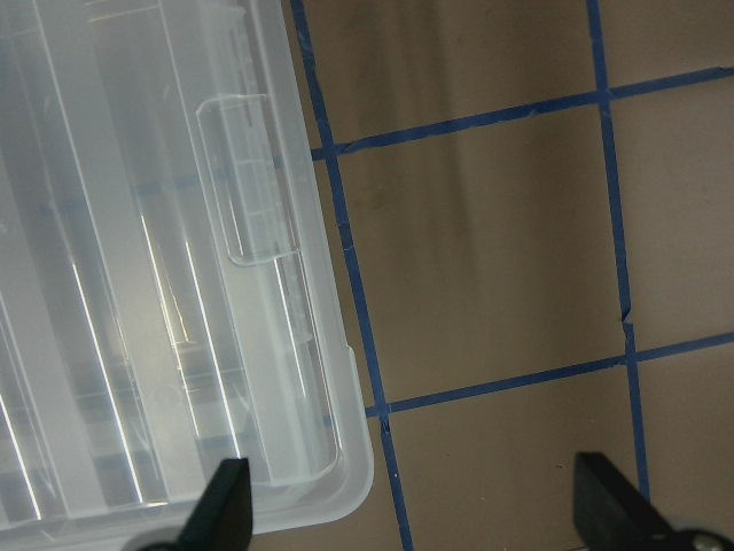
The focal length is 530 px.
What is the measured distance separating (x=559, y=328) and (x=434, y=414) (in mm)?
141

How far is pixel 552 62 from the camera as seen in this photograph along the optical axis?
0.446 meters

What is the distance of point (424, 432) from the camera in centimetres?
50.6

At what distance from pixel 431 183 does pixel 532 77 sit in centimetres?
12.1

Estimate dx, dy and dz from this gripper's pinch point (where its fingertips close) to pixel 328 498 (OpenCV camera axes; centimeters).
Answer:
(-3.6, 7.3, 15.1)

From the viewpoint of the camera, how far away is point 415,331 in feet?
1.597

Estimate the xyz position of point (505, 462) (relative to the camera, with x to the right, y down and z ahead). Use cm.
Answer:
(13.1, 18.0, 51.6)

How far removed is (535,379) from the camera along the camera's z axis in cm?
50.0

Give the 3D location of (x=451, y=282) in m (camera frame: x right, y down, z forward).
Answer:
(0.074, 0.007, 0.479)

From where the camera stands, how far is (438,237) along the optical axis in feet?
1.544

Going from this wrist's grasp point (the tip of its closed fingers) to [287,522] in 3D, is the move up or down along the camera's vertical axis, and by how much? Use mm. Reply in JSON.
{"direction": "down", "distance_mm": 86}

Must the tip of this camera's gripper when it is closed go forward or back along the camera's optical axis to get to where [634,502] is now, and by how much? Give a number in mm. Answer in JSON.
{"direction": "back", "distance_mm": 43}

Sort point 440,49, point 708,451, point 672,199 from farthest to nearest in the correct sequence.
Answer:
point 708,451, point 672,199, point 440,49

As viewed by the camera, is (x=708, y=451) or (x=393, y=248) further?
(x=708, y=451)

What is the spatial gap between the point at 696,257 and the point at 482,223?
7.90 inches

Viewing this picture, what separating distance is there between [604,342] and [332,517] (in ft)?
1.030

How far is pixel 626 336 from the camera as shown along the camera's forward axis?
1.626 feet

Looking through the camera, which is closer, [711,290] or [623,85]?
[623,85]

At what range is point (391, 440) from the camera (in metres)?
0.506

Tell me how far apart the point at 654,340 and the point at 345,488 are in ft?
1.125

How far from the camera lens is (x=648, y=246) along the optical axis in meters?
0.480

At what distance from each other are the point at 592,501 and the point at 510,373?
375 mm

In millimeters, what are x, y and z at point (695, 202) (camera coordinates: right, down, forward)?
(290, -65, 474)

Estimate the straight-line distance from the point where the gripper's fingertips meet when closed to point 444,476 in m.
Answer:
0.387

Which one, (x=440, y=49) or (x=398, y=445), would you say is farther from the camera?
(x=398, y=445)

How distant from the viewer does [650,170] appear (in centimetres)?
46.7

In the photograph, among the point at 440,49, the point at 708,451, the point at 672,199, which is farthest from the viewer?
the point at 708,451
